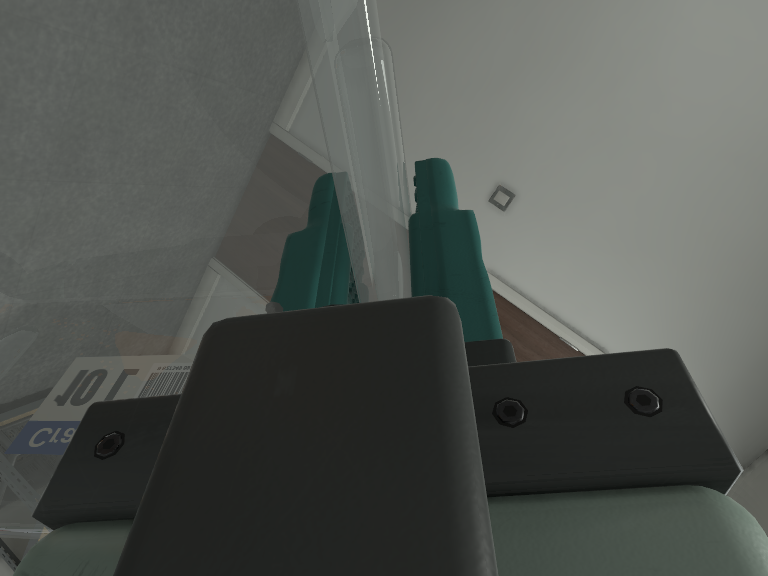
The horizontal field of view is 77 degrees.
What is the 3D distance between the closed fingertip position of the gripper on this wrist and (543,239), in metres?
2.05

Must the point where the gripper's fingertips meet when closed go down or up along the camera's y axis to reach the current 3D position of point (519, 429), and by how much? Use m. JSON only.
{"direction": "down", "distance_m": 0.046}

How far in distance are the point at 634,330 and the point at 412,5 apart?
168.5 centimetres

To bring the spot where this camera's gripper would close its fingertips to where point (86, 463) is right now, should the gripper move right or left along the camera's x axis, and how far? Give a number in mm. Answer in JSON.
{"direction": "left", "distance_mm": 46}

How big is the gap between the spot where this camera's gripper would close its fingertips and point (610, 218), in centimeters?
204.5

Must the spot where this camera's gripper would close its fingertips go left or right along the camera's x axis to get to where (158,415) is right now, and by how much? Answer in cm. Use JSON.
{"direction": "left", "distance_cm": 3.7}

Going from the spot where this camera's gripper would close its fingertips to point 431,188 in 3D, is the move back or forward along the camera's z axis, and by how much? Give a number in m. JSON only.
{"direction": "back", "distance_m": 0.025}

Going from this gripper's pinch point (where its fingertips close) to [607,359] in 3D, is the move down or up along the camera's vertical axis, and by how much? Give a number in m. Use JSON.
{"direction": "down", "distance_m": 0.038}

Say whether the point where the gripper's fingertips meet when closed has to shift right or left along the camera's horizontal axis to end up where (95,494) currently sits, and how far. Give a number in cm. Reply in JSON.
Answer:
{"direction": "left", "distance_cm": 4.2}

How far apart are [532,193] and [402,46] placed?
0.88m

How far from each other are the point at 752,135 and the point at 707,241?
39.6cm

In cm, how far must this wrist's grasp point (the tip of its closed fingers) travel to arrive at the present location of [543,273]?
206.5

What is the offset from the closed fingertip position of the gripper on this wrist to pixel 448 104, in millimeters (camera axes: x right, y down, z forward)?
(283, -782, 1984)

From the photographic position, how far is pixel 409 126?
2.22 m

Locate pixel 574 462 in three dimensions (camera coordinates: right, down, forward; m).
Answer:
(0.024, 0.022, 0.061)

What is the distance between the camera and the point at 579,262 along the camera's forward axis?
2039 millimetres

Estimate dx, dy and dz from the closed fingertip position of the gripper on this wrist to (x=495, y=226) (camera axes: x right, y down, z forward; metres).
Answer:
(0.492, -0.245, 1.992)

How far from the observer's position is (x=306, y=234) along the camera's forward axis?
125 millimetres

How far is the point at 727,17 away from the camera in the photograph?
5.638 feet

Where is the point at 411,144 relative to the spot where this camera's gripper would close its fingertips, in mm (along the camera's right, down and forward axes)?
(125, -633, 2078)
